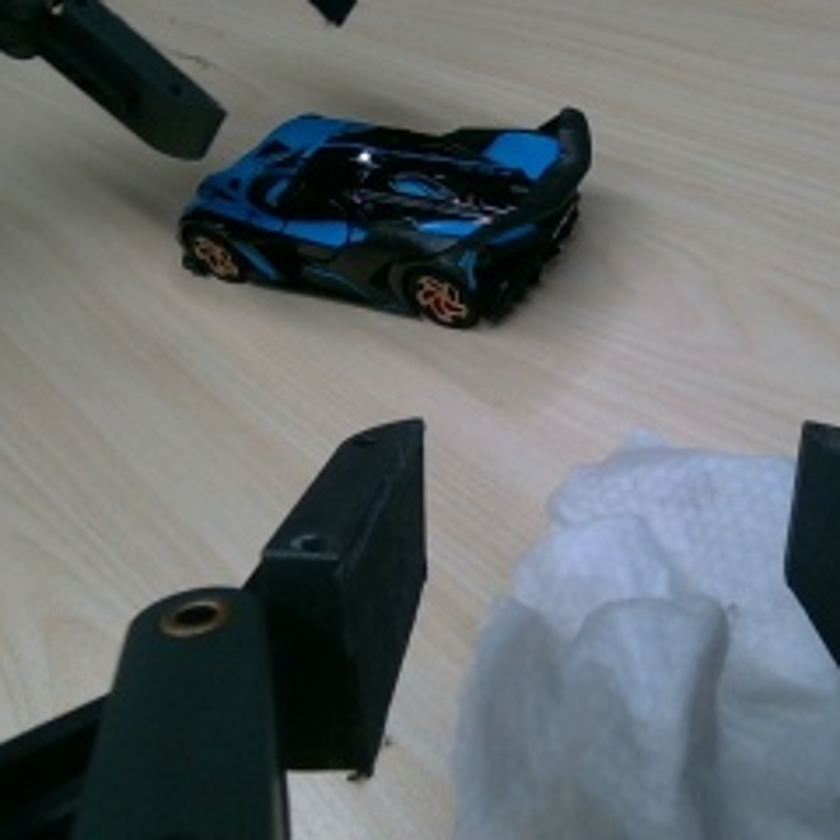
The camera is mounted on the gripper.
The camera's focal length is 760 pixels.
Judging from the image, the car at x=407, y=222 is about 13 centimeters long.
